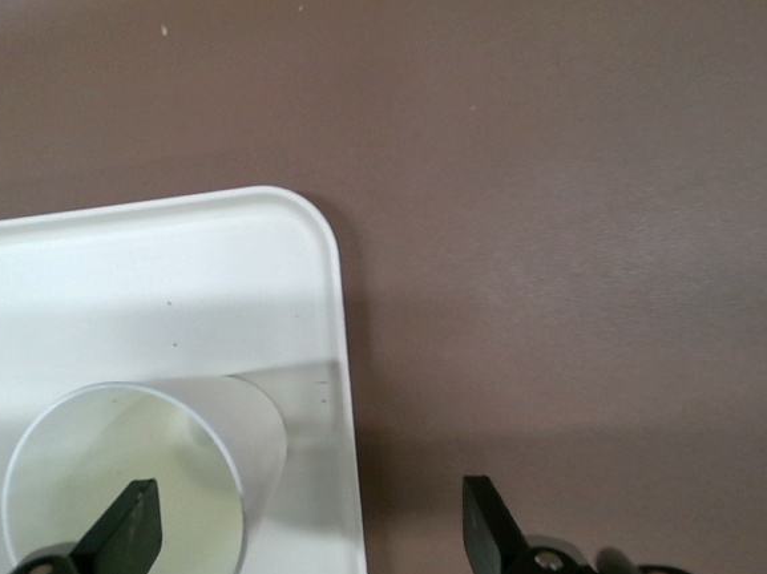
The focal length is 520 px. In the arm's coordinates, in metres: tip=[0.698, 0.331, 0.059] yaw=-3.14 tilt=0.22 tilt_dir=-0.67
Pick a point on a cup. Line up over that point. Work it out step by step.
Cup: at (233, 469)
Spot straight below the gripper: (341, 440)
Offset right in the image ~ -0.018 m
Offset up in the image ~ 0.010 m (measured parallel to the ground, though from here the point appears below the landing spot)
Image right, in the arm's axes = (cos(yaw), sin(yaw)) = (cos(-3.14), sin(-3.14)) = (-1.000, -0.002)
Image up, in the arm's axes = (-sin(yaw), cos(yaw)) = (0.002, -1.000)
Move = offset right * image right + offset up * image up = -0.018 * (-1.000, -0.002) + 0.010 * (0.002, -1.000) = (0.018, -0.010) m
New position = tip + move = (0.698, 0.331) + (0.018, -0.010) = (0.716, 0.321) m
Distance to move = sqrt(0.018**2 + (-0.010)**2) = 0.021 m
Lined up before moving (within 0.02 m)? 0.021 >= 0.02, so no
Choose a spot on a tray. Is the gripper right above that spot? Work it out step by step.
Tray: at (213, 283)
Spot straight below the gripper: (341, 440)
Offset right in the image ~ -0.057 m
Offset up in the image ~ 0.068 m
Image right, in the arm's axes = (cos(yaw), sin(yaw)) = (cos(-3.14), sin(-3.14)) = (-1.000, -0.002)
Image up, in the arm's axes = (-sin(yaw), cos(yaw)) = (0.002, -1.000)
Move = offset right * image right + offset up * image up = -0.057 * (-1.000, -0.002) + 0.068 * (0.002, -1.000) = (0.057, -0.068) m
New position = tip + move = (0.698, 0.331) + (0.057, -0.068) = (0.755, 0.263) m
Distance to move = sqrt(0.057**2 + (-0.068)**2) = 0.089 m
Lined up (within 0.02 m)? 0.089 >= 0.02, so no
